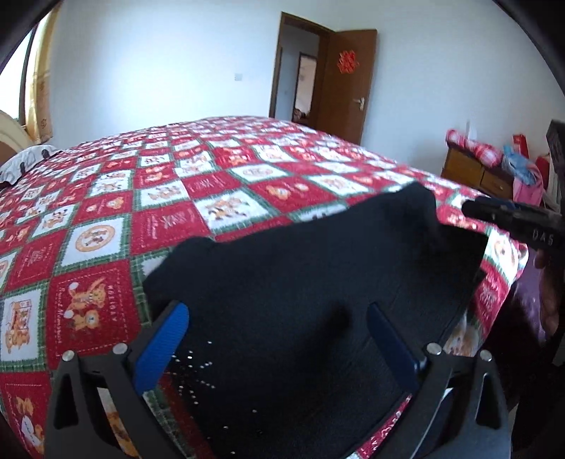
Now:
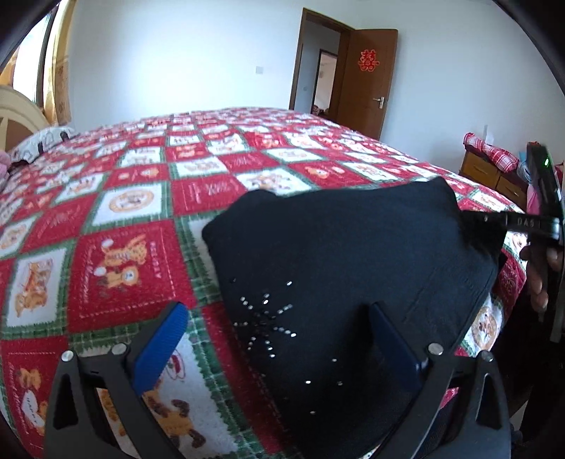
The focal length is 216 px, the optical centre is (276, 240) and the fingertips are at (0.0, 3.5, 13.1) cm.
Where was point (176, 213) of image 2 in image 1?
[132, 252]
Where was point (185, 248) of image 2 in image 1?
[138, 291]
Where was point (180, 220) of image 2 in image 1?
[135, 260]
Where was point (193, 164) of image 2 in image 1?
[157, 191]
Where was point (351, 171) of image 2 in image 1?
[316, 186]
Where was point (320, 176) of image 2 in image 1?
[280, 197]
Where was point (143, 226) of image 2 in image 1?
[103, 267]
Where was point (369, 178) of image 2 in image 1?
[335, 193]
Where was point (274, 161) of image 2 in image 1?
[236, 182]
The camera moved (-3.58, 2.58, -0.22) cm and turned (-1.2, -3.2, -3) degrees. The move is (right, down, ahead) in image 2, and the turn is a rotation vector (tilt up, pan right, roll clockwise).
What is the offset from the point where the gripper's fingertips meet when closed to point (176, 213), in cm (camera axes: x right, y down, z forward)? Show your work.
In image 1: (132, 252)
Lens distortion: too large to triangulate
Depth ≈ 18.5 cm
Right of the camera ≈ -9.3 cm
Down from the camera ≈ -2.5 cm
From the fingertips = (right, down, depth) - fingertips = (-9.3, -2.5, 18.5) - (0.0, 3.5, 13.1) = (-9.3, -6.0, 5.4) cm
Between the fingers? no
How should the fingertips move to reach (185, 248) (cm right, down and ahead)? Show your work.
In image 1: (138, 291)
Lens distortion: too large to triangulate
Depth ≈ 15.2 cm
Right of the camera ≈ -6.8 cm
Down from the camera ≈ 0.6 cm
From the fingertips = (right, down, depth) - fingertips = (-6.8, 0.6, 15.2) - (0.0, 3.5, 13.1) = (-6.8, -2.9, 2.1) cm
Between the fingers? no
